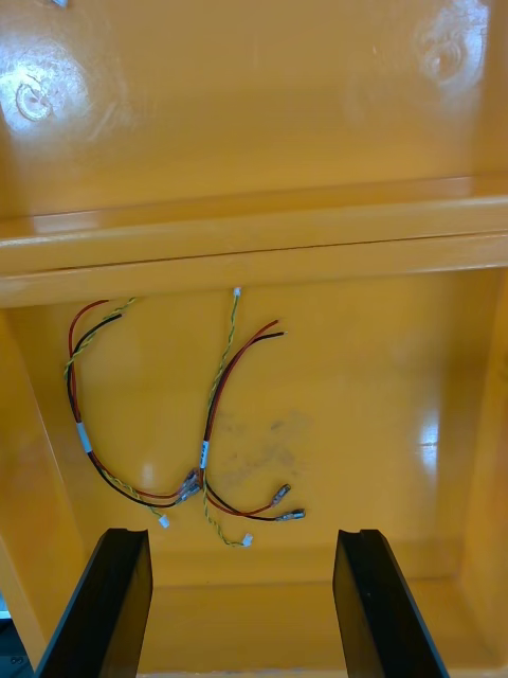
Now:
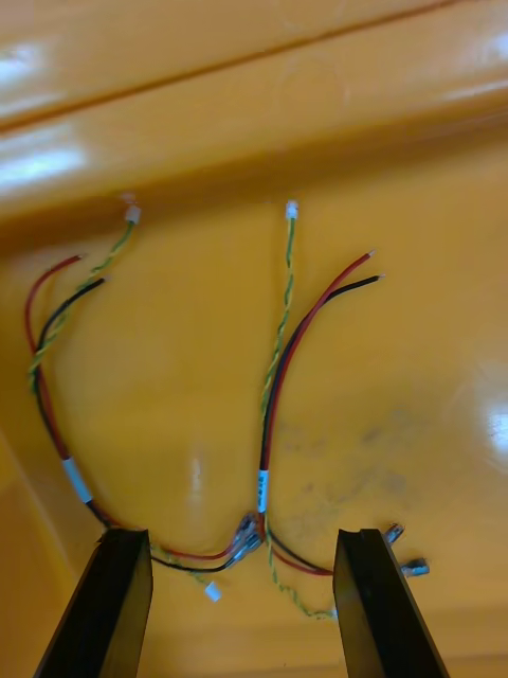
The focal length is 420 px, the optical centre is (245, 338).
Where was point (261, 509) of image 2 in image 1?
[202, 466]
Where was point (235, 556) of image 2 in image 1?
[182, 497]
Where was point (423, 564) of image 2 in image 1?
[301, 511]
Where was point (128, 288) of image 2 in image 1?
[136, 322]
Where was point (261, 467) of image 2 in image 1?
[205, 439]
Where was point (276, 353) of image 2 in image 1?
[220, 369]
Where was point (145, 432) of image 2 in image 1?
[133, 410]
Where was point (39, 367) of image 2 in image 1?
[72, 363]
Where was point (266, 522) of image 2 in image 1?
[204, 476]
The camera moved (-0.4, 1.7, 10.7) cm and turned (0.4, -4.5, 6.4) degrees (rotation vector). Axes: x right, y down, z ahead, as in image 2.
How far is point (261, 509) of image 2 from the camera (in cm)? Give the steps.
Match in image 1: (202, 466)
Lens distortion: small
With the camera's turn undone = (202, 466) rotated by (-0.4, 4.5, -6.4) degrees = (250, 471)
Shift in y = 471 - 509 = -38 px
Pixels from centre = 471 - 338 = 133 px
Depth = (focal length * move down - pixels from centre * move ahead) / shift = (420 * 1.7 - 133 * 10.7) / (-38) = (714 - 1423.1) / (-38) = -709.1 / (-38) = 18.7 cm
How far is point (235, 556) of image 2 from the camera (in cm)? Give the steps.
Match in image 1: (182, 497)
Lens distortion: small
With the camera's turn undone = (182, 497) rotated by (-0.4, 4.5, -6.4) degrees = (233, 503)
Shift in y = 503 - 556 = -53 px
Pixels from centre = 503 - 338 = 165 px
Depth = (focal length * move down - pixels from centre * move ahead) / shift = (420 * 1.7 - 165 * 10.7) / (-53) = (714 - 1765.5) / (-53) = -1051.5 / (-53) = 19.8 cm
